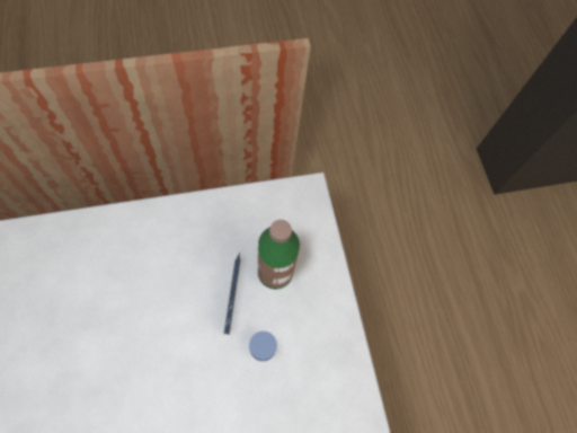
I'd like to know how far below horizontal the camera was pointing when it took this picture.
66°
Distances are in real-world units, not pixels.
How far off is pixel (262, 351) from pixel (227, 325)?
6.8 cm
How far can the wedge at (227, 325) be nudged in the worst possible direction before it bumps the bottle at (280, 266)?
3.1 cm
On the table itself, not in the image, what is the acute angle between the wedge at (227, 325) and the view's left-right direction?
84°
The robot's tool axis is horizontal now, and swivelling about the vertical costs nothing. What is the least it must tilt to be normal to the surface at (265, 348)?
90°
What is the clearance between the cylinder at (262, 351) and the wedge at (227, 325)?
3.6 cm
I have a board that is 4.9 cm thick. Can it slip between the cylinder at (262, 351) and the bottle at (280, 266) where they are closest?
Yes
